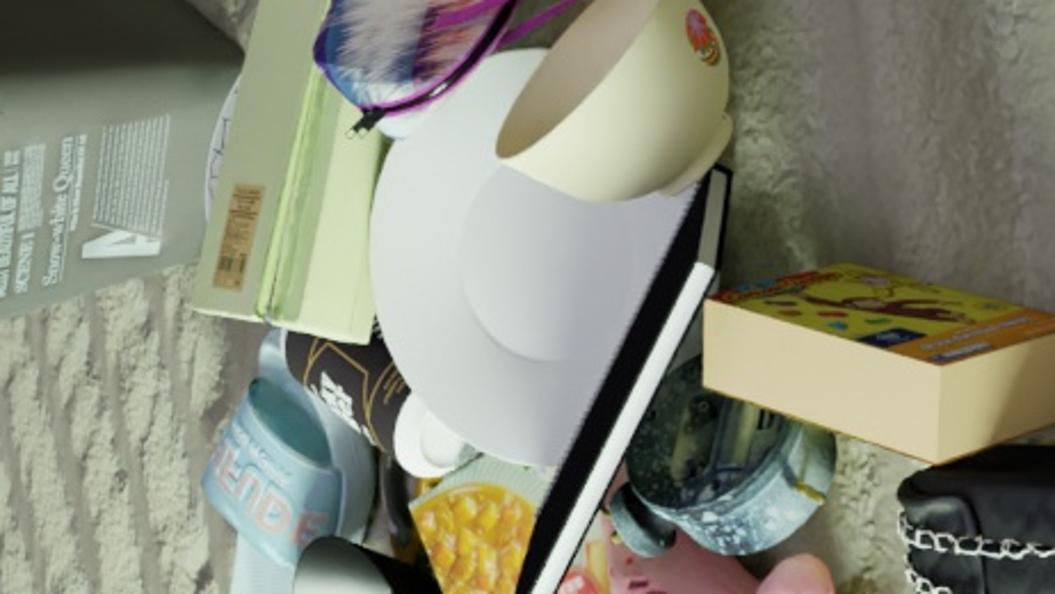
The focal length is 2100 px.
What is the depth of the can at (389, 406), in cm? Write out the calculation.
Edges: (314, 335), (433, 479)
Actual span ≈ 10.3 cm
Span in pixels = √((433 - 314)² + (479 - 335)²) = 187 px
Depth = focal length · actual span / span in pixels = 2100 · 10.3 / 187 = 115.7 cm
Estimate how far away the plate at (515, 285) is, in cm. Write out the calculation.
Edges: (547, 53), (391, 357)
Actual span ≈ 17.1 cm
Span in pixels = √((547 - 391)² + (357 - 53)²) = 342 px
Depth = focal length · actual span / span in pixels = 2100 · 17.1 / 342 = 105.0 cm
